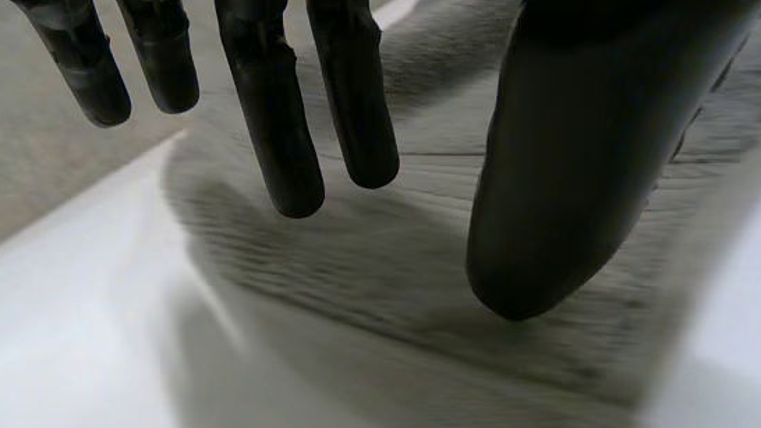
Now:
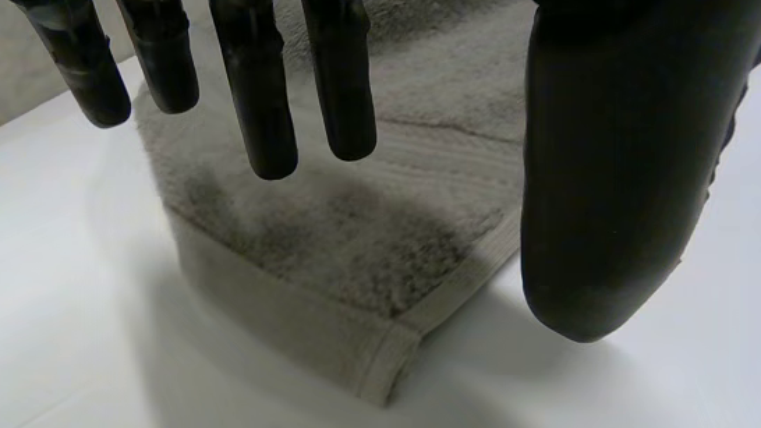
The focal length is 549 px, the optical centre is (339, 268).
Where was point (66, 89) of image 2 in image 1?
[104, 177]
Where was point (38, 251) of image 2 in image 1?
[66, 348]
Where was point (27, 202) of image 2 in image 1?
[58, 293]
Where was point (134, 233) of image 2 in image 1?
[170, 321]
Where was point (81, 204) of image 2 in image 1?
[113, 291]
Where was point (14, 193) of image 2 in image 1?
[46, 284]
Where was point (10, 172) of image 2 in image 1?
[44, 262]
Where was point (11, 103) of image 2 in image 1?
[52, 195]
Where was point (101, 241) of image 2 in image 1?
[133, 333]
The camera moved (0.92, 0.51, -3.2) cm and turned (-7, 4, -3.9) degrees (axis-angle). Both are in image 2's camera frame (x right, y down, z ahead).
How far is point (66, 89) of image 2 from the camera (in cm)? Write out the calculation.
In image 1: (104, 177)
Lens distortion: small
Corrected for the turn = (104, 177) rotated by (7, -4, 3.9) degrees = (59, 84)
Shift in x = 59 - 66 = -7 px, too small to triangulate
Depth by eye ~ 60.2 cm
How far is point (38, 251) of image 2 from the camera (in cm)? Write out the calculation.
In image 1: (66, 348)
Lens distortion: small
Corrected for the turn = (66, 348) rotated by (7, -4, 3.9) degrees = (16, 262)
Shift in x = 16 - 38 = -22 px
Pixels from centre = 16 - 339 = -323 px
Depth = (focal length * move right - pixels from centre * move ahead) / shift = (549 * 0.92 - (-323) * (-3.2)) / (-22) = (505.08 - 1033.6) / (-22) = -528.52 / (-22) = 24.0 cm
